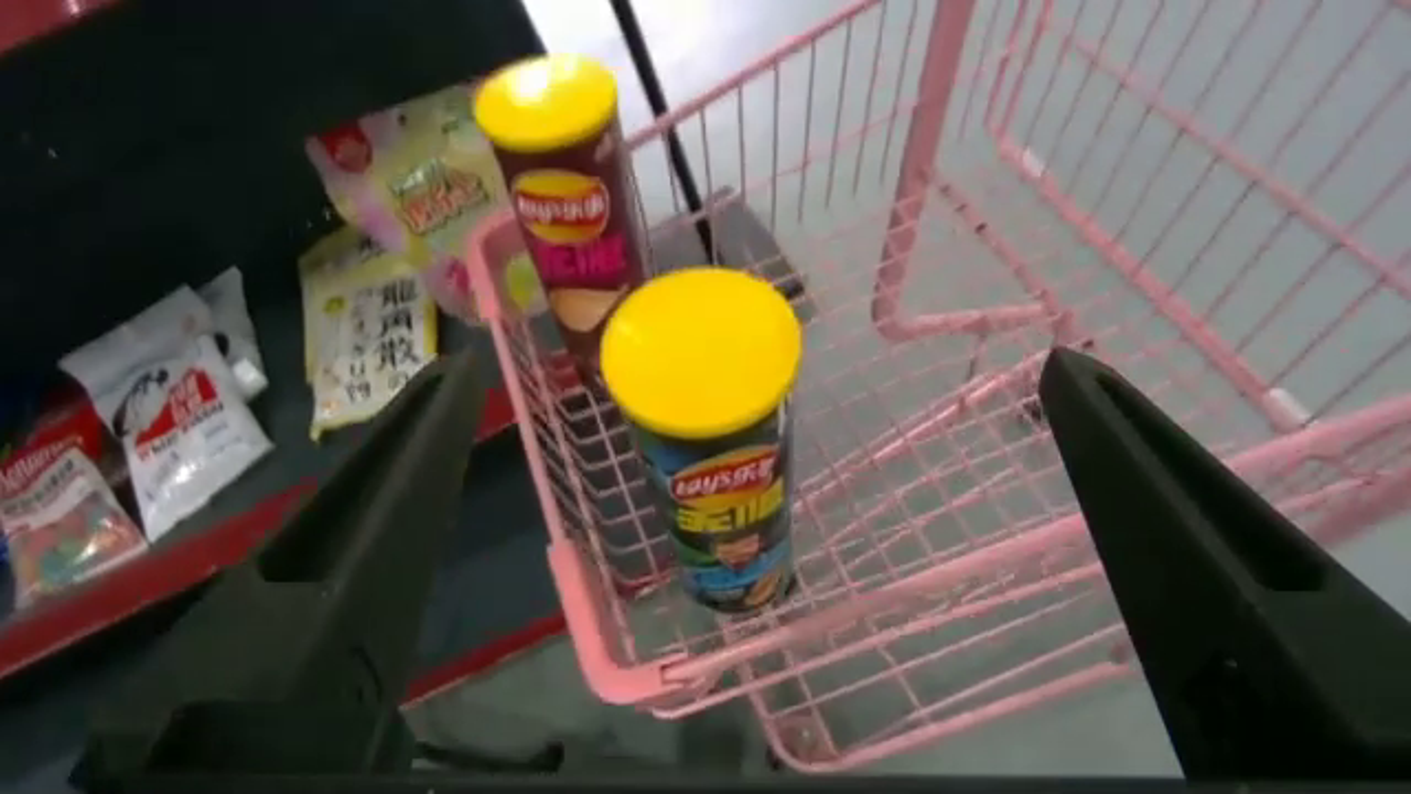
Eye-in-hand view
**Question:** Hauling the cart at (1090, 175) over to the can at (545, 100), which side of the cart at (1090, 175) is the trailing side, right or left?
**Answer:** Right.

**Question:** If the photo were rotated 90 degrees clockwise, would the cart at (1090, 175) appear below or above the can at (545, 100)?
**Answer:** Below.

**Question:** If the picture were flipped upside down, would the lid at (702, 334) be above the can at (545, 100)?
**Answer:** Yes.

